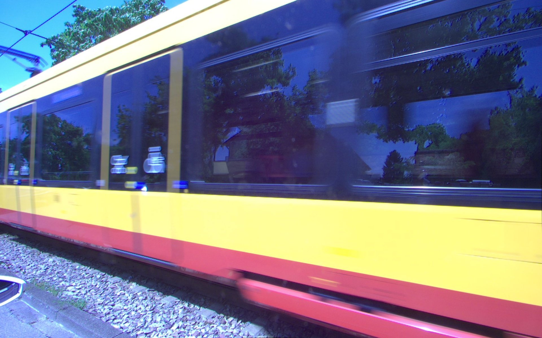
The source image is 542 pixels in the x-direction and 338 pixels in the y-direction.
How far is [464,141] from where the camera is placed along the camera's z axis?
1660 millimetres

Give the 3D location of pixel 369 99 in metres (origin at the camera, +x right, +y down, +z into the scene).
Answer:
(1.47, -1.08, 4.14)

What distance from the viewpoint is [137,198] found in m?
3.43

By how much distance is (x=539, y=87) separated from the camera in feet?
10.3

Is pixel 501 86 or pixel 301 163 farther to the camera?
pixel 501 86

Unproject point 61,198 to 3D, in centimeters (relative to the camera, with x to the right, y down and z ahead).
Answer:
(-350, 40, 461)

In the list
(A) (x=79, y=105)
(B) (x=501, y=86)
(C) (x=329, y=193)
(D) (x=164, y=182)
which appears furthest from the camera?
(A) (x=79, y=105)

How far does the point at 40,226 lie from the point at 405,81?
636 cm

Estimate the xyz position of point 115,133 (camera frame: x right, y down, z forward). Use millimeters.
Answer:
(-2108, -532, 3746)

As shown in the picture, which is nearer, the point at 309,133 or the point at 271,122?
the point at 309,133

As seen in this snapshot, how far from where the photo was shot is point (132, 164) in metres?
3.60

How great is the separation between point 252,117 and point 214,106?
766 millimetres

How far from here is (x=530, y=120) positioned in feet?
10.7

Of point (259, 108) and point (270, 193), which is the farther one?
point (259, 108)

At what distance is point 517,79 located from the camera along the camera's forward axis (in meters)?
3.33

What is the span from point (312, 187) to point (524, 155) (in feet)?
9.79

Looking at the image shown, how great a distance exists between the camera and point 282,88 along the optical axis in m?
2.29

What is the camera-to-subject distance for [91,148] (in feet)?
13.6

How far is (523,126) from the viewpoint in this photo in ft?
10.8

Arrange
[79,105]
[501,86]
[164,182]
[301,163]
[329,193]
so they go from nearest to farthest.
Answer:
[329,193] → [301,163] → [164,182] → [501,86] → [79,105]

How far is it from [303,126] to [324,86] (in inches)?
13.3

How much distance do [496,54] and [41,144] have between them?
720 cm

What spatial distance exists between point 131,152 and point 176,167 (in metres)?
0.78
